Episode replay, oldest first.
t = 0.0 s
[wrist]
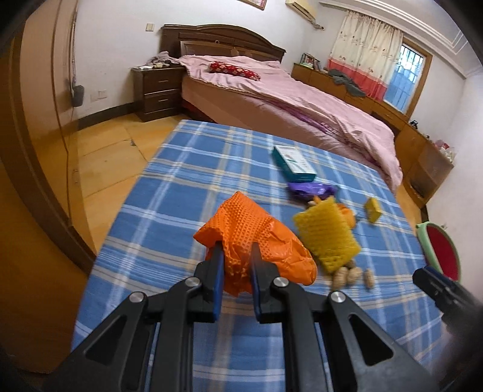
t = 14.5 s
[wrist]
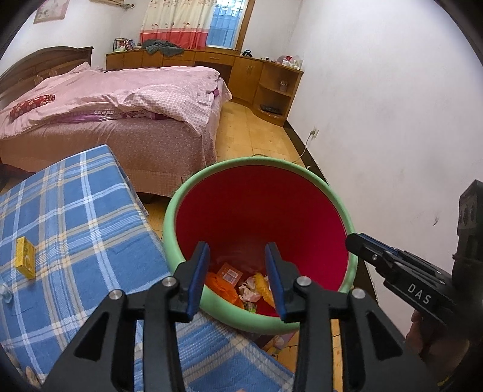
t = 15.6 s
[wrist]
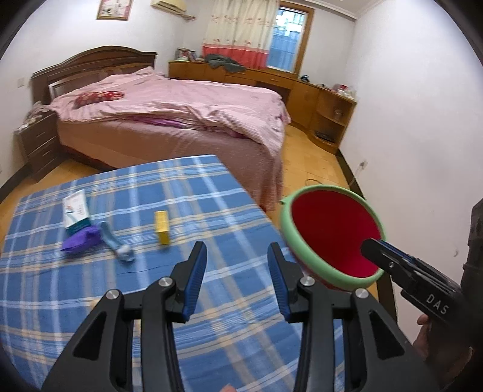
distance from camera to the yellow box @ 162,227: 23.5 centimetres
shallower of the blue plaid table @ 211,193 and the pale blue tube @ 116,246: the pale blue tube
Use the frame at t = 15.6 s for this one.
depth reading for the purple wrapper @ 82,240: 18.7 centimetres
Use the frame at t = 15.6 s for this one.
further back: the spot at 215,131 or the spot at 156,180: the spot at 215,131
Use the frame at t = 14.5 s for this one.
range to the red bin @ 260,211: 33.0 centimetres
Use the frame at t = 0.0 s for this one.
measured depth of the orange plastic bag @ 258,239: 12.5 centimetres
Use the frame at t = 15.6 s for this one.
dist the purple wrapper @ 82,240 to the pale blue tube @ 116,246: 5.7 centimetres
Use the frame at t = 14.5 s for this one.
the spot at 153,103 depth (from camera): 56.8 centimetres
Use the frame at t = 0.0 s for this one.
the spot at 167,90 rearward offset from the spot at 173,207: 118.3 centimetres
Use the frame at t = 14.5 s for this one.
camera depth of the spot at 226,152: 145.4 centimetres
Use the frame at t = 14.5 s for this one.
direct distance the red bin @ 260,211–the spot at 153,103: 57.2 centimetres
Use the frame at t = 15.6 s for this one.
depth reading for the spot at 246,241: 27.6 centimetres
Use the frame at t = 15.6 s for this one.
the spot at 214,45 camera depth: 253.2 centimetres
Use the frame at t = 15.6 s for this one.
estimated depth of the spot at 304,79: 257.2 centimetres
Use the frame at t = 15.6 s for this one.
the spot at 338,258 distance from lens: 42.7 centimetres
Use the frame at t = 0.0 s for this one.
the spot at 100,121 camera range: 136.9 centimetres
